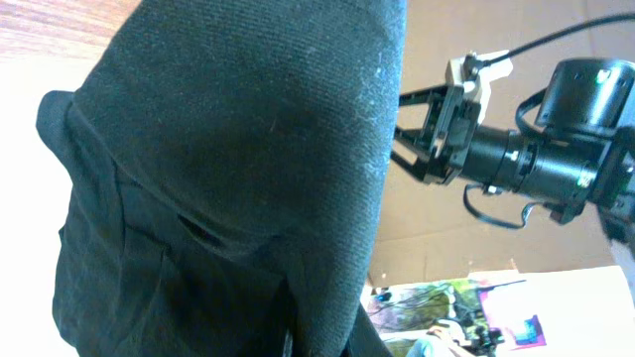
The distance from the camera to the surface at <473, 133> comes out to 0.279 meters.
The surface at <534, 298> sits 1.936 meters from the camera.
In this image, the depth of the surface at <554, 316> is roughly 1.876 meters.
